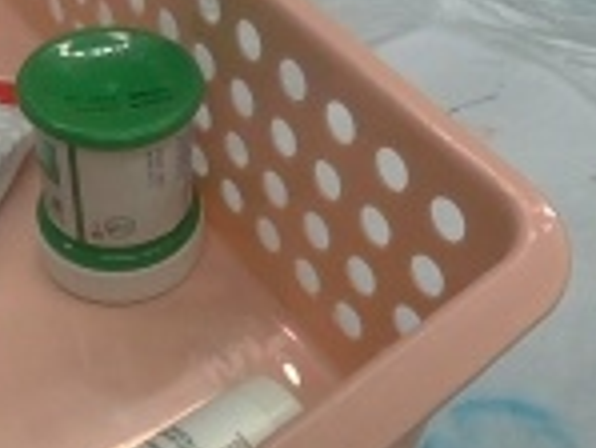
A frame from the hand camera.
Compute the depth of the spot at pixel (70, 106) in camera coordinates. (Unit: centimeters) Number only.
18.4

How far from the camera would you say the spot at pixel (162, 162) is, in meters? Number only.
0.190

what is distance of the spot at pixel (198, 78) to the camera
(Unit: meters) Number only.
0.193

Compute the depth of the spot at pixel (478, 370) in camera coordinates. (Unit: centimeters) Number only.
12.0

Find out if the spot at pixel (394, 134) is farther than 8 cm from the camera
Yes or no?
yes

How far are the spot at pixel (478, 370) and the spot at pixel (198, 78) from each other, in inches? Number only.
4.0

